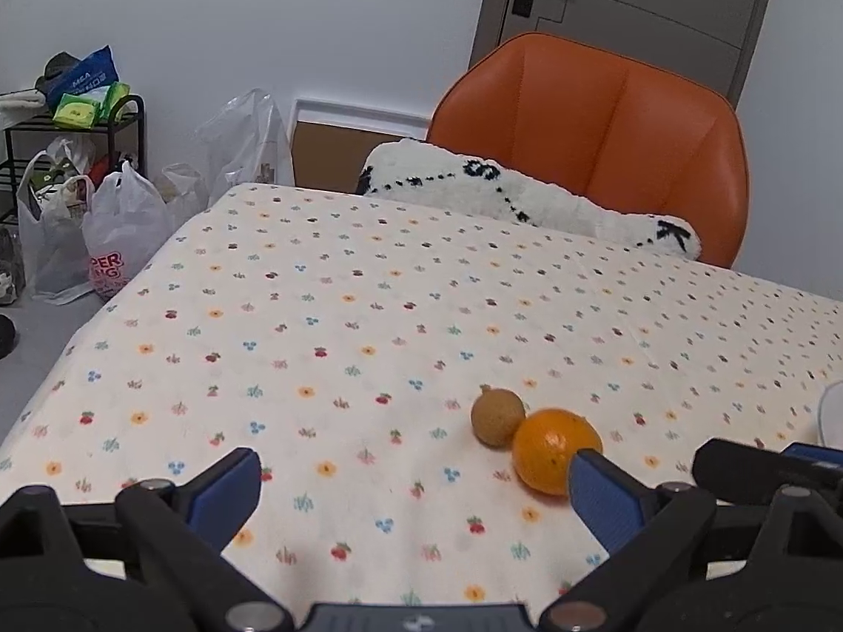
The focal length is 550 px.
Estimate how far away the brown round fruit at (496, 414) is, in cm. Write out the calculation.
Physical size ≈ 2.7 cm
Edges: (484, 443), (508, 390)
Size in pixels = √((508 − 484)² + (443 − 390)²) = 58 px
Depth = focal length × physical size / size in pixels = 550 × 2.7 / 58 = 25.6 cm
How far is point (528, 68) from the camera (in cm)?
75.8
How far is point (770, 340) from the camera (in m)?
0.396
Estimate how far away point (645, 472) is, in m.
0.253
